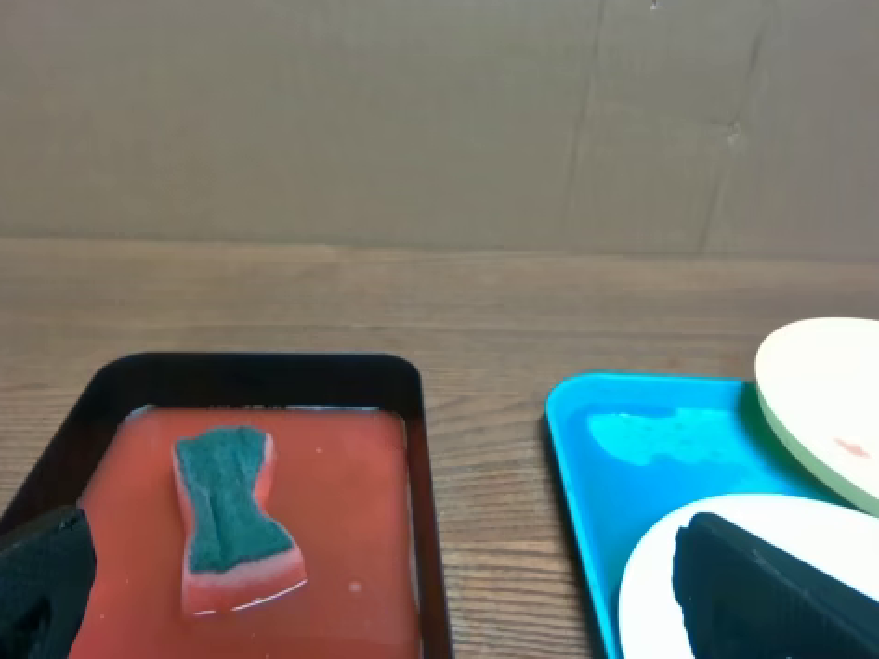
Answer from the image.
1. What distance along the pointing axis separates the jaws from the tray near (664,439) (cm)? Answer in a sentence.
It's 22.6 centimetres.
2. How far up or down in the gripper frame must the TCP shift to be aligned with the sponge near (242,559) (cm)? Answer in a sentence.
Move 12.7 centimetres down.
3. How far in the gripper's pointing direction does the sponge near (242,559) lie beyond the fingertips (cm)? Tell me briefly.
Estimated 11.3 centimetres.
4. I need to center on the sponge near (242,559). Shift left or right? Answer in a sentence.
It's left for the sponge near (242,559).
5. The tray near (664,439) is on the left or the right of the end effector? Tell me briefly.
Right, no doubt.
